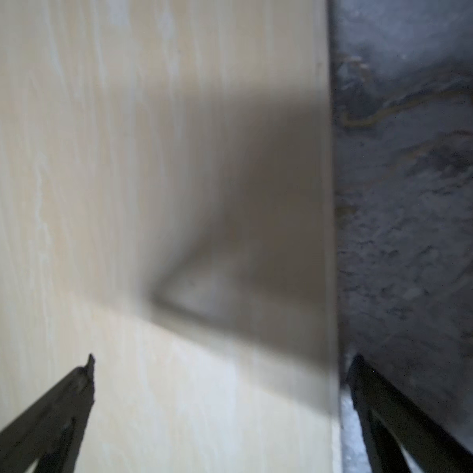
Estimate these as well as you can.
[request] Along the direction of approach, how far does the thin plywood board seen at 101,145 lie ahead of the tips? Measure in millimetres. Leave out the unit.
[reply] 51
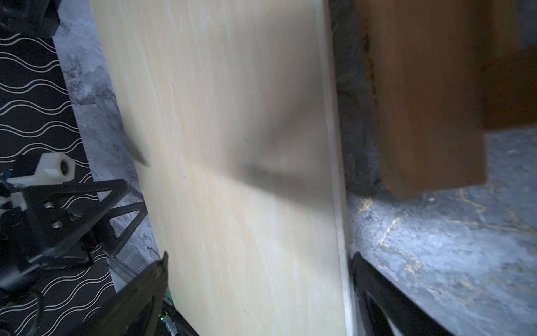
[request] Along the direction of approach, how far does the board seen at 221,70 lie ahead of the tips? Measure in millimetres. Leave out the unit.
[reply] 68
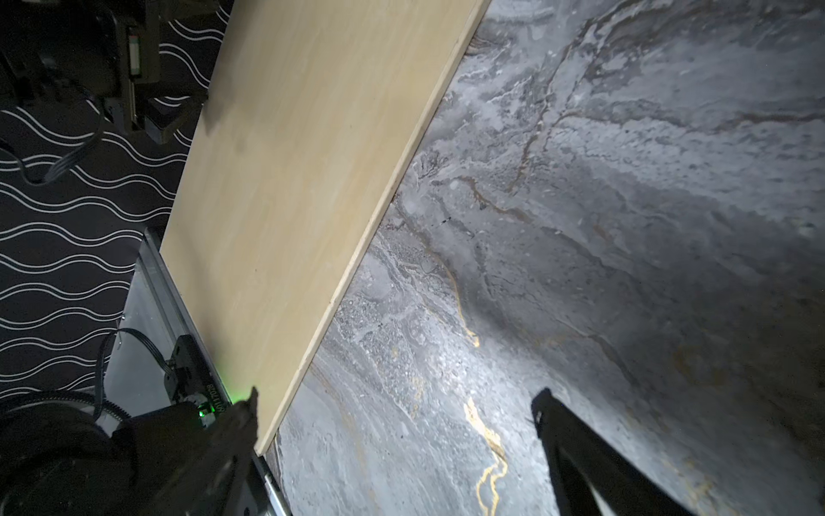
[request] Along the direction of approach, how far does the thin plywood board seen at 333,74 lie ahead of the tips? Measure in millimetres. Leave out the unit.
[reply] 193
